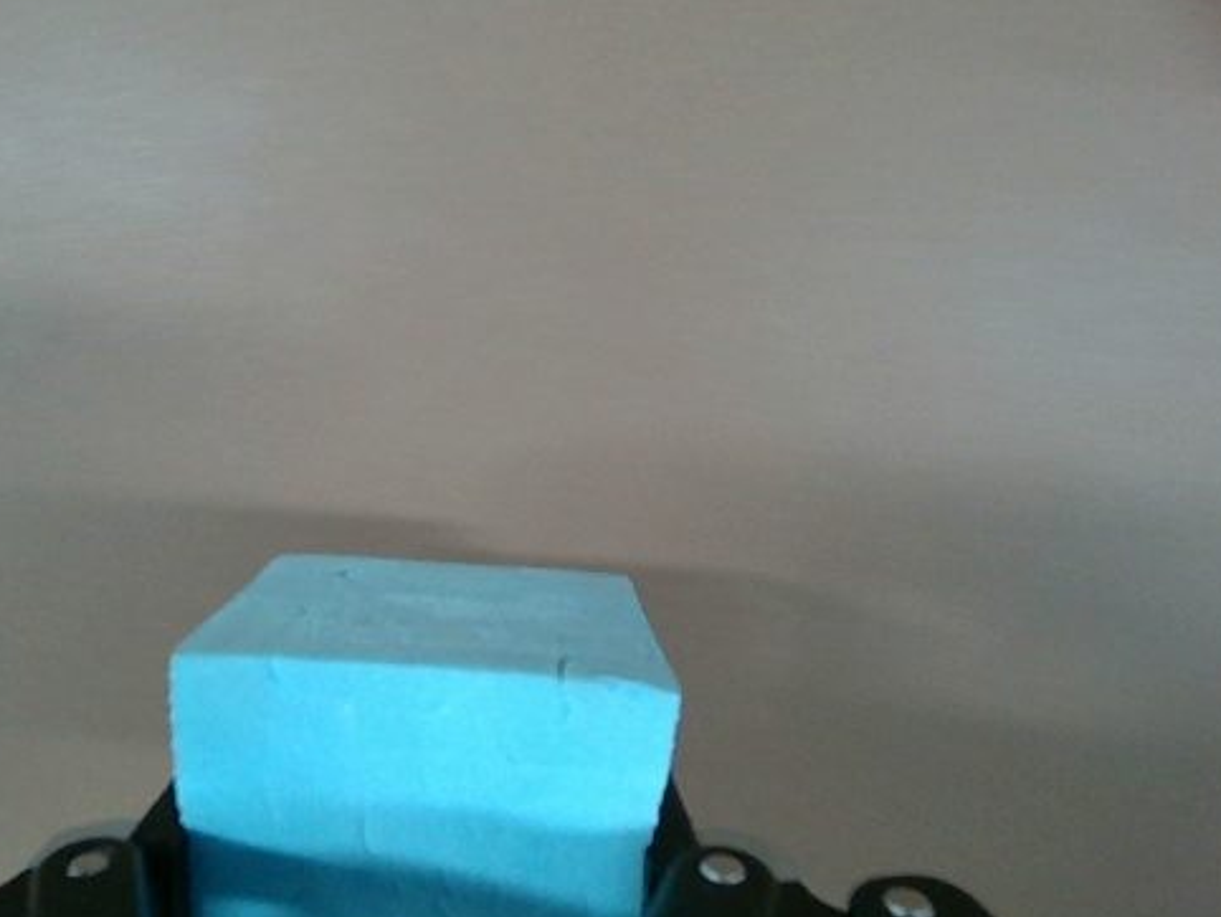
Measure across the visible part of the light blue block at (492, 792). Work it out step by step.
Actual size ≈ 6.2 cm
Edge pixels: (178, 792), (662, 792)
Size in the image = 662 - 178 = 484 px
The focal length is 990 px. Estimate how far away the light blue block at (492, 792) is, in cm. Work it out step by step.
Depth = focal length × actual size / size in the image = 990 × 6.2 / 484 = 12.7 cm
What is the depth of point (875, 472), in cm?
22.7
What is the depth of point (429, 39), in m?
0.22
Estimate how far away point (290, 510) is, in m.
0.24
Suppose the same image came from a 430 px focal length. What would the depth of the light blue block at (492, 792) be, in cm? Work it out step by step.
Depth = focal length × actual size / size in the image = 430 × 6.2 / 484 = 5.5 cm
